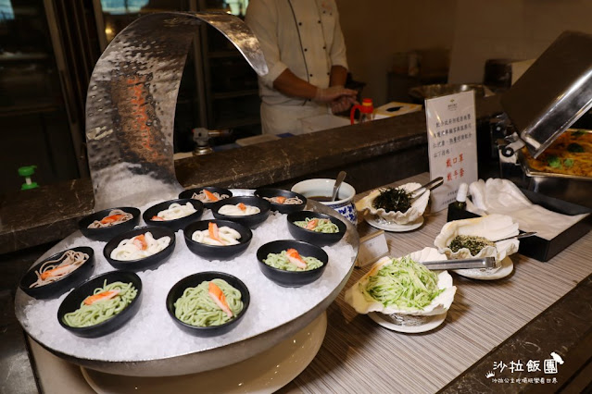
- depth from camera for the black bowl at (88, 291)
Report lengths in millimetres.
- around 836 mm
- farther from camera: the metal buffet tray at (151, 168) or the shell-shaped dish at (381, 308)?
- the metal buffet tray
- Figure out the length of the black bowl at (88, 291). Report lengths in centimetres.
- around 13.9 cm
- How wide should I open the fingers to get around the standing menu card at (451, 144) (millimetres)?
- around 130 mm
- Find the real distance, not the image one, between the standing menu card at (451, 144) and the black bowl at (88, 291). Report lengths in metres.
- around 0.991 m
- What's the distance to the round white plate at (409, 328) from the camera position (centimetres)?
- around 98.3 cm
